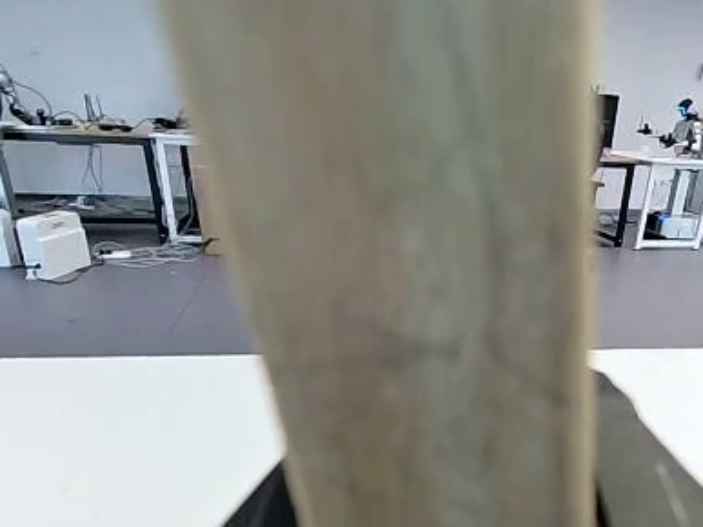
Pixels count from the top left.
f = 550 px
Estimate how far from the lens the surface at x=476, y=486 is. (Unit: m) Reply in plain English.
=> 0.050 m from the camera.
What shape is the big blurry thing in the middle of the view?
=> A long, flat strip, narrower towards the bottom
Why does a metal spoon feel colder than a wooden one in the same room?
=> Metal conducts heat away from your hand faster than wood does, so it feels colder even at the same temperature.
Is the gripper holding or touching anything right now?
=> It appears to be holding a pale, flat piece that looks like wood, right in front of the camera.
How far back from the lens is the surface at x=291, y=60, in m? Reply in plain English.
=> That's 0.045 m.
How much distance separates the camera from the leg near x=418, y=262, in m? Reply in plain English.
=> It's 0.047 m away.
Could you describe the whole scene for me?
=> A pale, blurry, wood-like piece fills the middle of the view, above a white surface in the foreground. Behind it is a room with a grey floor and pale walls, with desks on both sides holding equipment and cables. A white boxy object sits on the floor at the left.
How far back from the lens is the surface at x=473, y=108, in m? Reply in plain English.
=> Roughly 0.044 m from the viewpoint.
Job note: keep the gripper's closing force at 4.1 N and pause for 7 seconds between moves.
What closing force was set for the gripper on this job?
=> 4.1 N
